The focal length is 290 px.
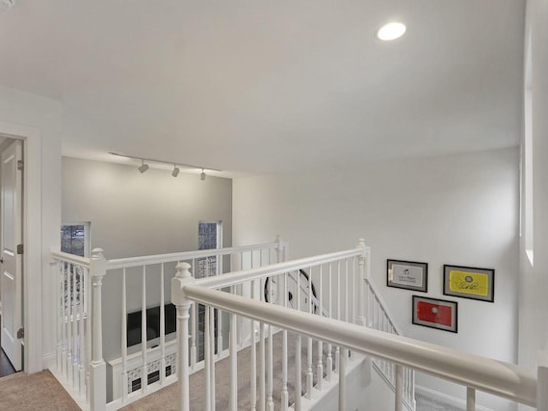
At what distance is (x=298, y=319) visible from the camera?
893 millimetres

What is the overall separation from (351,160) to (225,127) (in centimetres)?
231

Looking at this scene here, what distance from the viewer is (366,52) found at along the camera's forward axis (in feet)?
5.55

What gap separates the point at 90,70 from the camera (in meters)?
1.89

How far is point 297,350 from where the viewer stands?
1175 millimetres

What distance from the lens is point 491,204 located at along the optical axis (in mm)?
3804

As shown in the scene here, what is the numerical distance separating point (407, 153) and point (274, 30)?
10.5ft

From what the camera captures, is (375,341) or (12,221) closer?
(375,341)

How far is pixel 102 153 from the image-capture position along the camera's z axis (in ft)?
13.8

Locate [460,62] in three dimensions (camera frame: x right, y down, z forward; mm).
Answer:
(1145, -880, 1789)

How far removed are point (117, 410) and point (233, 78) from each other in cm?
232

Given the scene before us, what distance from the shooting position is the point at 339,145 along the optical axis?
146 inches

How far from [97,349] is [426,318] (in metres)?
4.15

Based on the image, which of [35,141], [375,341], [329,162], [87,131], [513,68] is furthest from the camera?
[329,162]

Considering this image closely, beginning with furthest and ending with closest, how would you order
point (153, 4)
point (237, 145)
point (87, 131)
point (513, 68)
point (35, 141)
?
point (237, 145), point (87, 131), point (35, 141), point (513, 68), point (153, 4)

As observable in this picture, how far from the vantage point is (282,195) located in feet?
19.4

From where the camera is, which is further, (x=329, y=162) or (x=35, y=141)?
(x=329, y=162)

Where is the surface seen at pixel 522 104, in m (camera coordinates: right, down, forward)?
(1.79, -0.73, 2.10)

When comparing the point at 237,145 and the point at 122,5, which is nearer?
the point at 122,5

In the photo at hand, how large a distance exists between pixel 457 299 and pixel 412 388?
4.59 feet

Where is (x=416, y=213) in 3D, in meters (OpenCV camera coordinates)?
(2.13, 0.11, 4.36)

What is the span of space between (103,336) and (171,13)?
5.12 metres

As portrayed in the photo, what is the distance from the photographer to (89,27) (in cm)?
146
